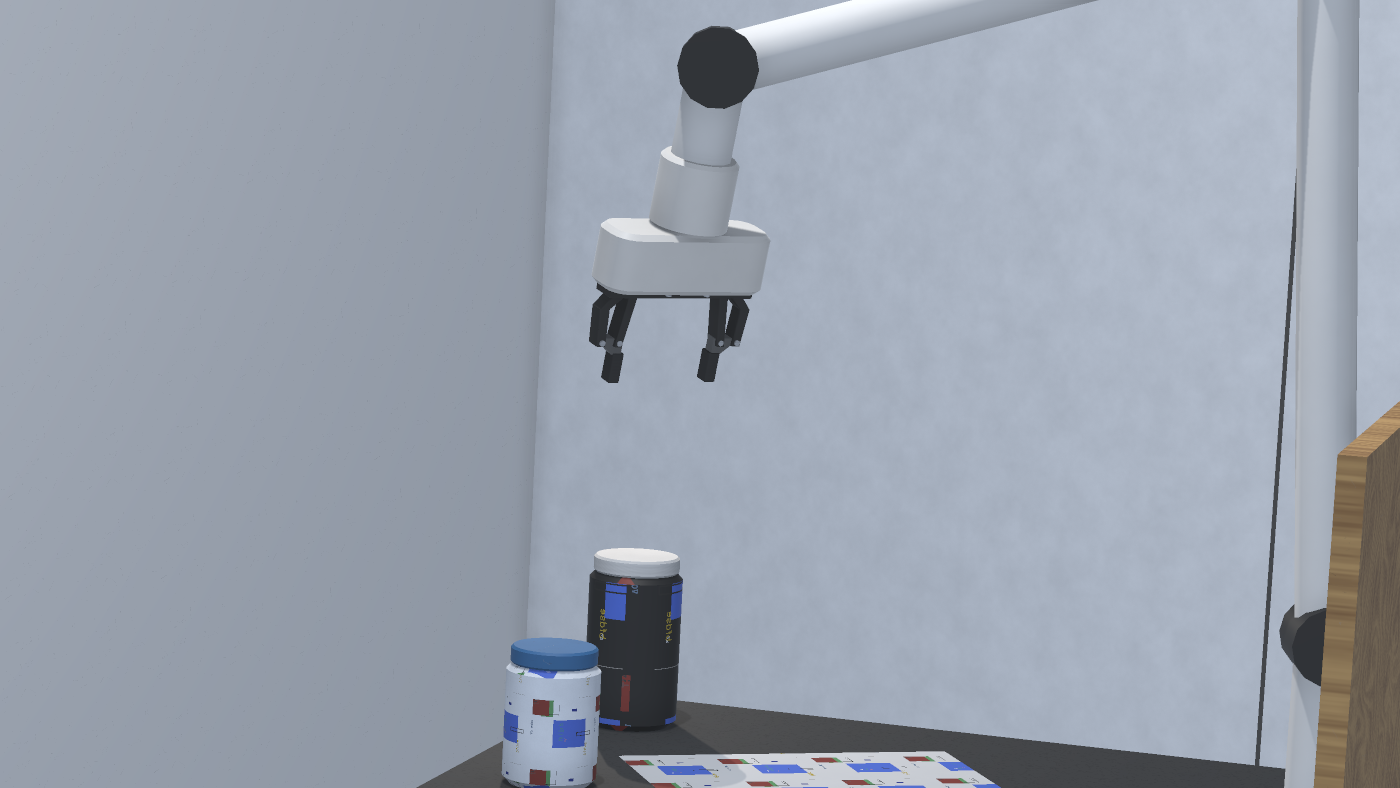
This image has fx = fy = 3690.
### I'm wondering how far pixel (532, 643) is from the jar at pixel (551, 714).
Looks like 7 cm.

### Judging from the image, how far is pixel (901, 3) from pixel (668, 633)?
Approximately 74 cm.

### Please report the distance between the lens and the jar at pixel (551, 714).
The jar at pixel (551, 714) sits about 300 cm away.

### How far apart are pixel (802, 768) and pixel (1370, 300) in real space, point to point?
The distance is about 248 cm.

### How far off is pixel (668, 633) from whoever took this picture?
Approximately 325 cm.

